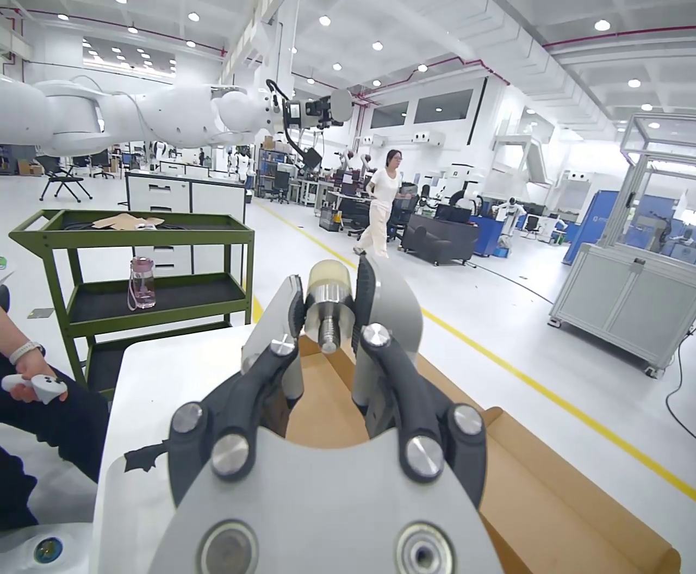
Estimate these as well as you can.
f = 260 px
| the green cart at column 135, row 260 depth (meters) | 1.00 |
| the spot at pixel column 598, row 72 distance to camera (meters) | 3.32 |
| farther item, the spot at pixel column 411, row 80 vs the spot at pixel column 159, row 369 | spot at pixel column 411, row 80 |
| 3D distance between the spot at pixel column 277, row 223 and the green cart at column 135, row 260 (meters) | 3.73 |
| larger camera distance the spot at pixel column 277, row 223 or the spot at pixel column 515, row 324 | spot at pixel column 277, row 223 |
